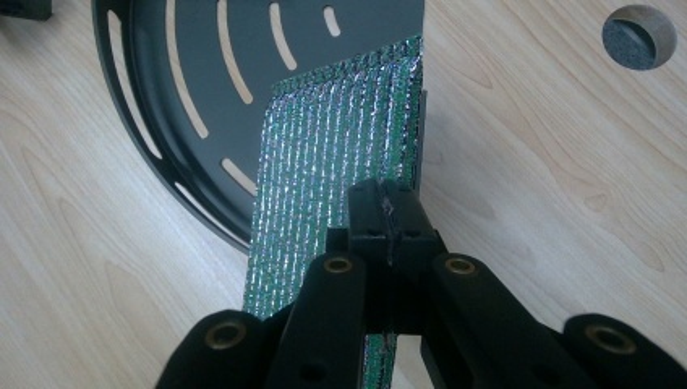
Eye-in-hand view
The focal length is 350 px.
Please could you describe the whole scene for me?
The view looks down on a light wood-grain surface, with a black gripper reaching in from the bottom towards a glittery green and silver ribbed pad. Behind the pad is a dark, curved tray with long slots in it. A round, hollow-looking grey shape is at the upper right.
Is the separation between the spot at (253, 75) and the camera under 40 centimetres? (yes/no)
Yes.
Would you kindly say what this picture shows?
A black gripper is positioned at a shiny green and silver textured pad, with a dark slotted tray behind it on a wood-grain surface.
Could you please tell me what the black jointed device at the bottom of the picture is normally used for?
Gripping and holding objects
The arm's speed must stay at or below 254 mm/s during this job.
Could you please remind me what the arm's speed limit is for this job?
The arm's speed limit is 254 mm/s.
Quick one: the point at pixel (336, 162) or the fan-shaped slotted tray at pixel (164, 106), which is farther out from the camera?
fan-shaped slotted tray
